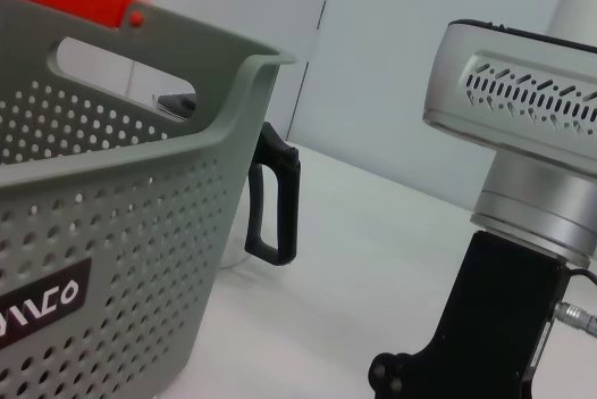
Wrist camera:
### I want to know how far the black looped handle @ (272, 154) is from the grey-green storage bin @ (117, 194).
Around 25.0 centimetres.

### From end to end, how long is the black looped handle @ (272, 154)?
Around 10.0 centimetres.

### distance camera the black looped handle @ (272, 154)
Around 50.6 centimetres.

